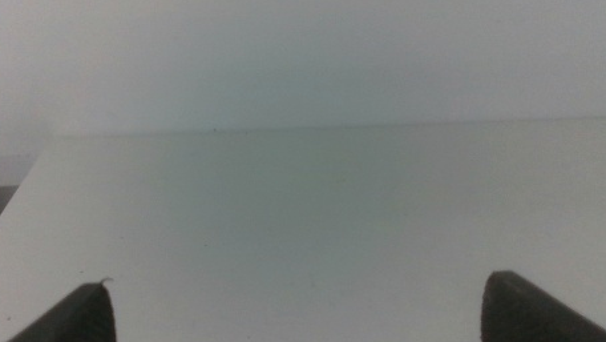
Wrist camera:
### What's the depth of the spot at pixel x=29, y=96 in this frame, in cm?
60.7 centimetres

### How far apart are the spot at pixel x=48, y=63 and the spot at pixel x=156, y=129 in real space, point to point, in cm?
12.3 centimetres

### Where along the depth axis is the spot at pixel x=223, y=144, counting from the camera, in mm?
618 millimetres

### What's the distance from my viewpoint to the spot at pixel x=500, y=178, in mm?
549 millimetres

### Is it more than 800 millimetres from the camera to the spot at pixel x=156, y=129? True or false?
false

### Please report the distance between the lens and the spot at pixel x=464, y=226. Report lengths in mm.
481 millimetres

